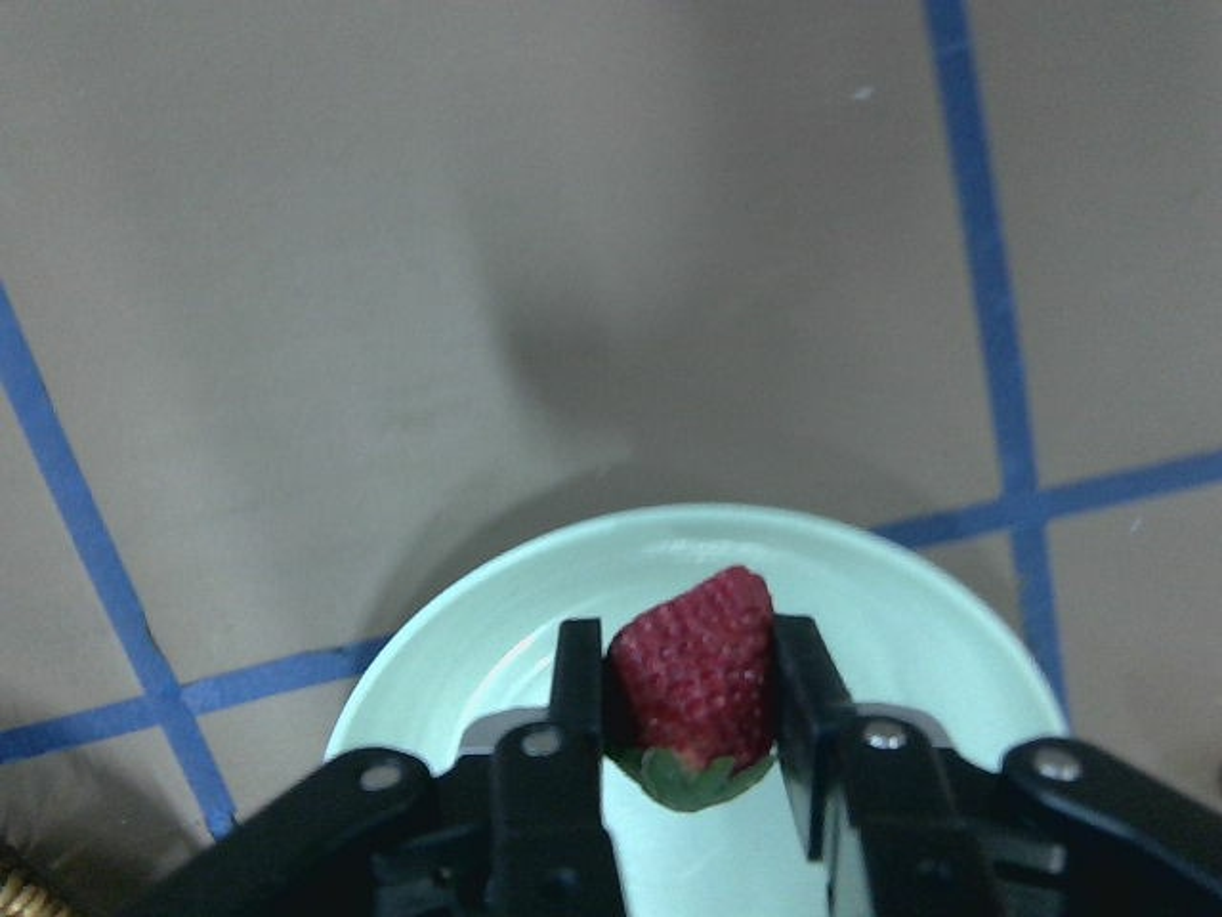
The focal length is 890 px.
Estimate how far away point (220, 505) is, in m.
0.23
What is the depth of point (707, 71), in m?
0.21
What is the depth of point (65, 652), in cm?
24.0
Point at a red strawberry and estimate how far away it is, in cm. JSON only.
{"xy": [690, 663], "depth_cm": 14.6}
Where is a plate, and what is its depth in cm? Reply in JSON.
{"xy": [913, 640], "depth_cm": 23.2}
